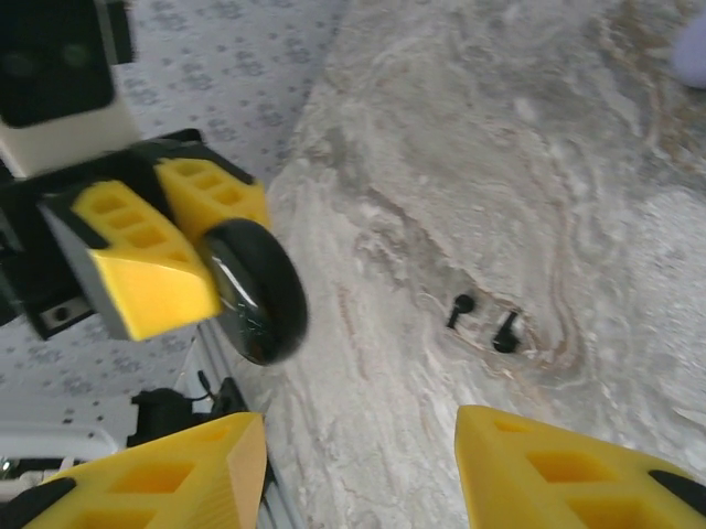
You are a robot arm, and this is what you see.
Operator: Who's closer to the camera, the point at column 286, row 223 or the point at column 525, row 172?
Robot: point at column 525, row 172
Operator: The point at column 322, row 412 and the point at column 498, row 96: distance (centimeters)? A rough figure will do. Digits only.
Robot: 36
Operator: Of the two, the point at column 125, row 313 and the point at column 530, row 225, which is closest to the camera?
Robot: point at column 125, row 313
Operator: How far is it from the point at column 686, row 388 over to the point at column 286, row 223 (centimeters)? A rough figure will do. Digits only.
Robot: 52
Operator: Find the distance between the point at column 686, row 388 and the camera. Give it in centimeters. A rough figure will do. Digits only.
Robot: 23
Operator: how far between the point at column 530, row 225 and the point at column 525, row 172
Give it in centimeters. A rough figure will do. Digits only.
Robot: 5
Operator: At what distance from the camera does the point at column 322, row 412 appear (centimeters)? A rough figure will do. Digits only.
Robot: 46
